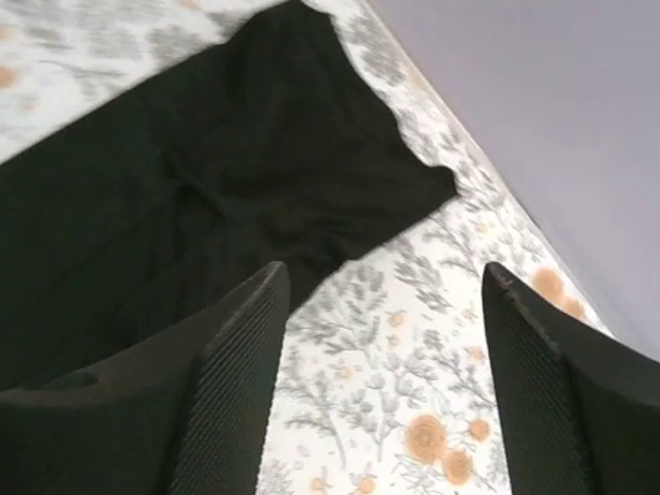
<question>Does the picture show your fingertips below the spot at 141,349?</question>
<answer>no</answer>
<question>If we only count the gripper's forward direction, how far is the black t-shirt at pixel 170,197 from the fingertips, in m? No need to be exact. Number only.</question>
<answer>0.22</answer>
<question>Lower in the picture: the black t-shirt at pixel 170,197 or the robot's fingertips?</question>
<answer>the robot's fingertips</answer>
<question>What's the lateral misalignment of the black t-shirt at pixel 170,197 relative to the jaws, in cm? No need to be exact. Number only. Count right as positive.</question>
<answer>-18</answer>
